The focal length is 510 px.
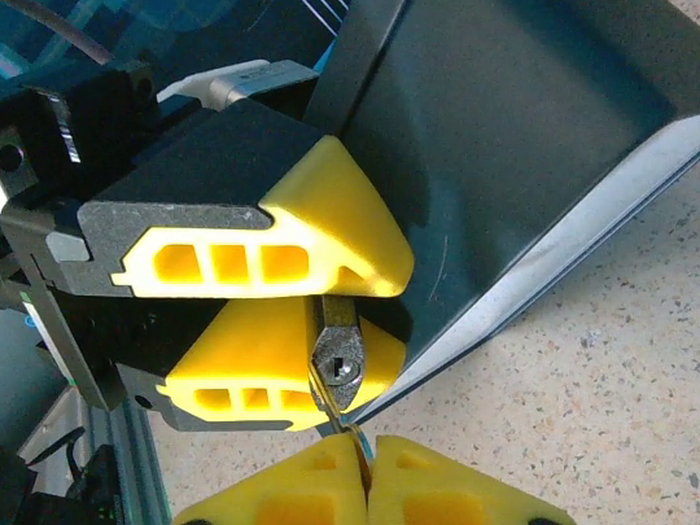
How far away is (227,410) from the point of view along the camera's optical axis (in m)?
0.138

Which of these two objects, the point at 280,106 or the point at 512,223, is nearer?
the point at 512,223

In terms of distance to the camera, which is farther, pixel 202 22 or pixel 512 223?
pixel 202 22

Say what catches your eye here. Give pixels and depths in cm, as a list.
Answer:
- small silvery padlock [341,359]: 11.8 cm
- thin key [332,406]: 11.8 cm

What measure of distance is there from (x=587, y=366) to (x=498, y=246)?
0.157 meters

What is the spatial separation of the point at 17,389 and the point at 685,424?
75.9cm

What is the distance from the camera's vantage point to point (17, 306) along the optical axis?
0.442 feet

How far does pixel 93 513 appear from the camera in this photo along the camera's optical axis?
423 mm

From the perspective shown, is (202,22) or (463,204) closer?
(463,204)

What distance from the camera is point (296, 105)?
7.34 inches

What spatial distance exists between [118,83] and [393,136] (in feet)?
0.231

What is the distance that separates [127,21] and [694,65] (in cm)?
63.4

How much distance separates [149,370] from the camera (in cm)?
13.4

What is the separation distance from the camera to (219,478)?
0.374 meters

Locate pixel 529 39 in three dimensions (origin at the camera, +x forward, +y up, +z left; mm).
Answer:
(94, 41, -33)

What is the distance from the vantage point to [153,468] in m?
0.444

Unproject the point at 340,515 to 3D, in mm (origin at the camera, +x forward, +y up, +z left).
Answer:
(64, -33, 1)

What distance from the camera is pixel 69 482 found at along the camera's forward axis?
53.5 cm
